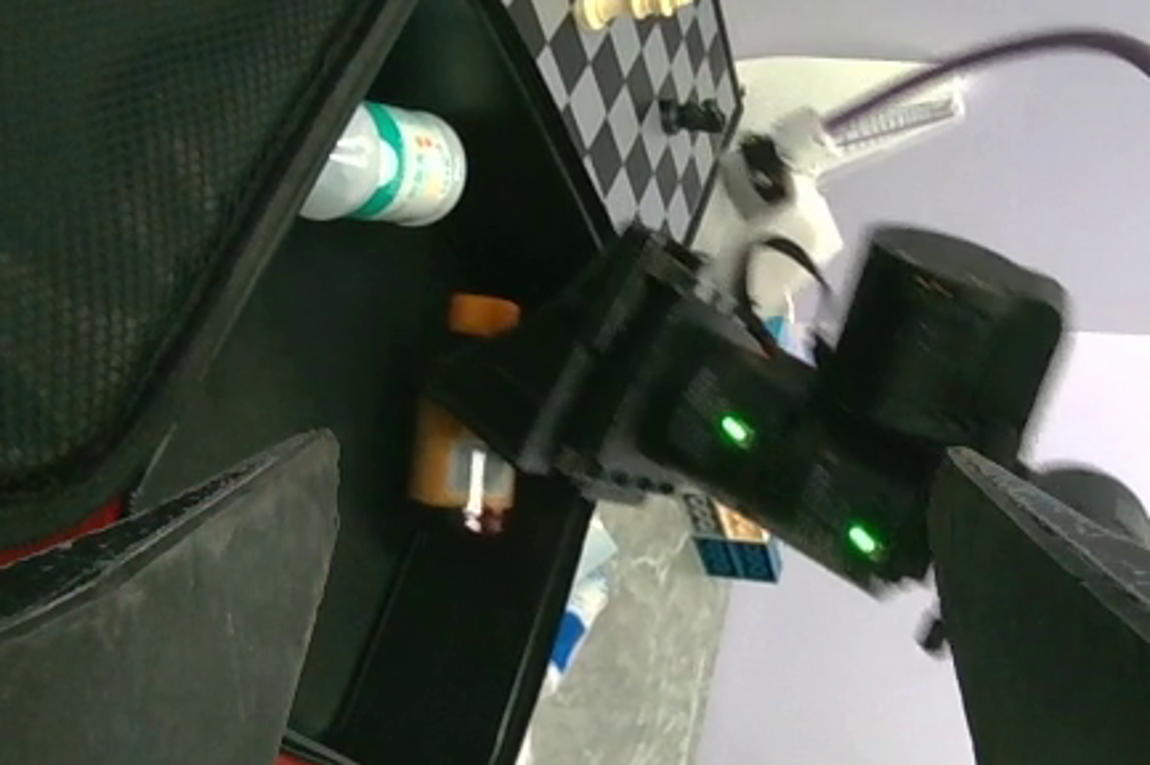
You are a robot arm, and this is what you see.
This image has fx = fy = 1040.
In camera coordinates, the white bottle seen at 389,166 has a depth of 382mm.
